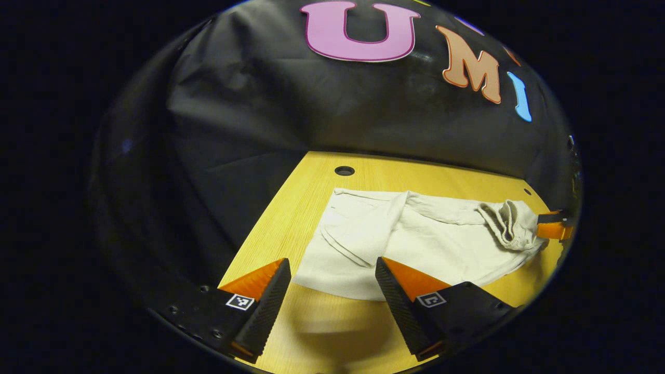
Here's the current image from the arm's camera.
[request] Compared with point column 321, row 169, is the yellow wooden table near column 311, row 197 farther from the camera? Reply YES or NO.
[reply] NO
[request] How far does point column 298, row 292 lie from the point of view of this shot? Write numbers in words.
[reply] six inches
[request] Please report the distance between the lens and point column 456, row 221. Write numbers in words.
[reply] ten inches
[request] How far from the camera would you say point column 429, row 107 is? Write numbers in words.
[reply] fourteen inches
